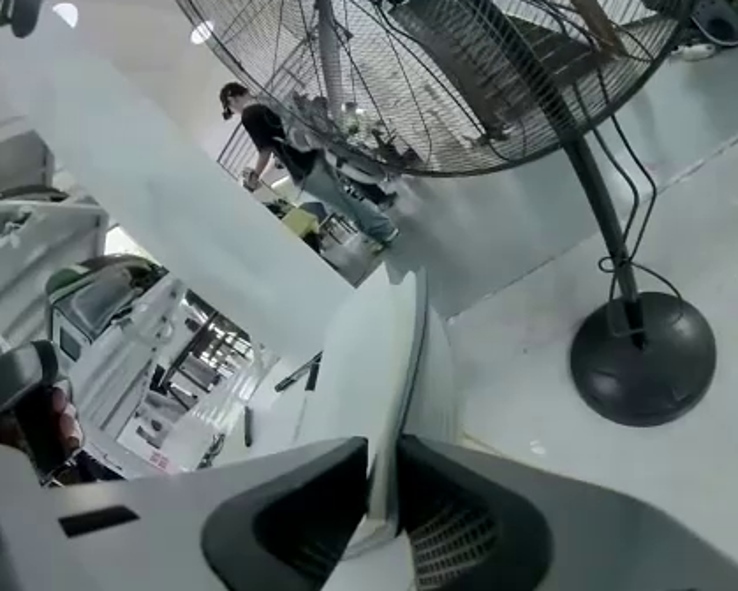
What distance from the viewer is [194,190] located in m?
0.611

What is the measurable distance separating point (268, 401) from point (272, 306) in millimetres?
332

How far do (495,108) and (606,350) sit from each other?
66.0 cm

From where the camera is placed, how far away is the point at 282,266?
2.304ft

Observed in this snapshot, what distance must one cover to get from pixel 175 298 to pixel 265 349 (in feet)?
1.407

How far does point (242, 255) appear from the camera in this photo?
0.636m

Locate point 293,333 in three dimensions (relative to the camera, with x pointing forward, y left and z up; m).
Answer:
(0.721, 0.211, -0.104)

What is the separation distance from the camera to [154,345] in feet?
3.413

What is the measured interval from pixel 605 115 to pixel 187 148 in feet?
2.954

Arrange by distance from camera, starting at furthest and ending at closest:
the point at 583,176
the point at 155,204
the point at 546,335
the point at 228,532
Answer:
the point at 546,335 → the point at 155,204 → the point at 583,176 → the point at 228,532

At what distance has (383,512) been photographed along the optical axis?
9.1 cm

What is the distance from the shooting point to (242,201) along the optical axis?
696mm

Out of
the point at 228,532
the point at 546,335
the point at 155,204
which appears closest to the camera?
the point at 228,532

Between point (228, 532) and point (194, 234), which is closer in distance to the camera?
point (228, 532)

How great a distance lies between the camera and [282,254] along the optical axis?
721mm

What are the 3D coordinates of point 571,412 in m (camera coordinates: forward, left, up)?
(0.549, -0.533, -0.310)

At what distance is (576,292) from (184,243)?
1124 millimetres

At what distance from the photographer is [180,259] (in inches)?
24.72

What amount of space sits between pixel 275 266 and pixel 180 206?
29.5cm

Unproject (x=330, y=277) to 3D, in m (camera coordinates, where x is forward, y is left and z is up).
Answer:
(0.814, 0.120, 0.057)

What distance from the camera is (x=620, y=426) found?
429 millimetres

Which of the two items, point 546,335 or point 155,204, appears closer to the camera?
point 155,204

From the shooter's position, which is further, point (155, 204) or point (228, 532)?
point (155, 204)
